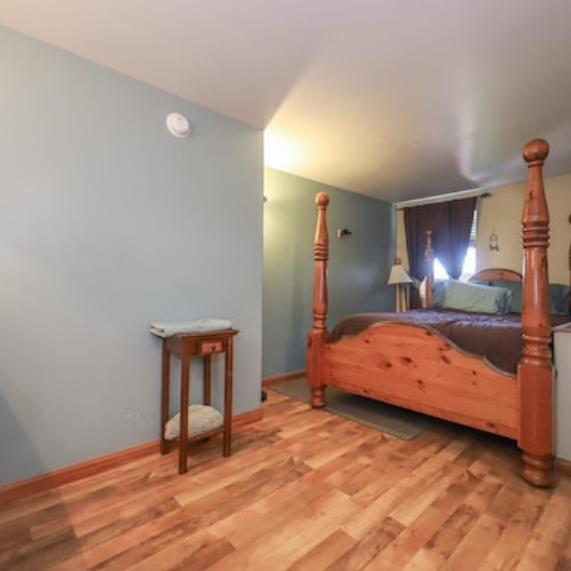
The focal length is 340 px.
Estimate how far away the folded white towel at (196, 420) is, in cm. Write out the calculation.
Edges: (165, 424), (223, 419)
Physical span ≈ 31.4 cm
Span in pixels = √((223 − 165)² + (424 − 419)²) = 58 px
Depth = focal length × physical span / span in pixels = 340 × 31.4 / 58 = 184.1 cm
